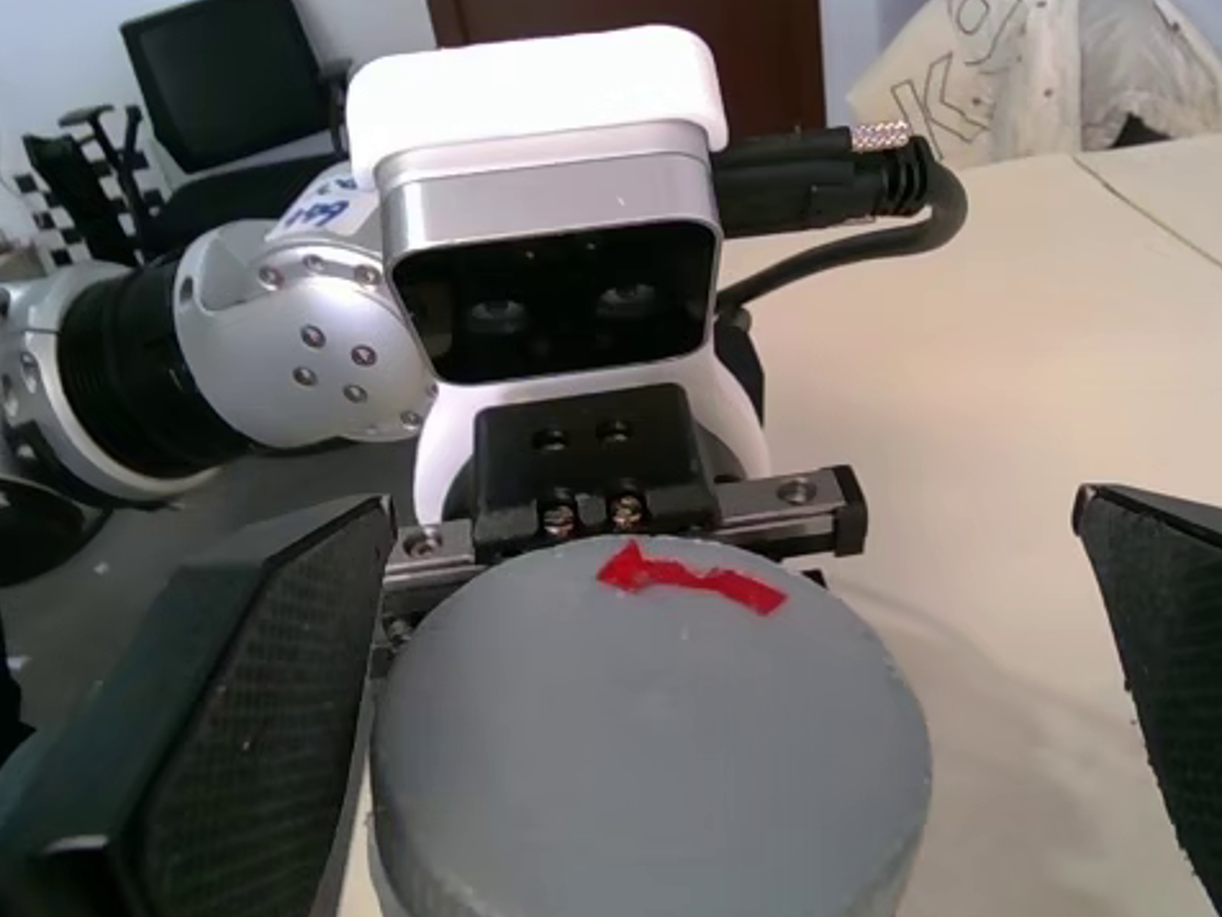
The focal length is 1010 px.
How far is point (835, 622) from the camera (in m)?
0.09
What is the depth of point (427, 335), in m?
0.15
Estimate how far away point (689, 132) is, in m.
0.13
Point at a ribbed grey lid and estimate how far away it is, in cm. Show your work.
Location: (653, 800)
Endpoints: (373, 787), (928, 787)
Span in the image = 928 - 373 = 555 px
True span ≈ 4.4 cm
Depth = focal length × true span / span in the image = 1010 × 4.4 / 555 = 8.0 cm
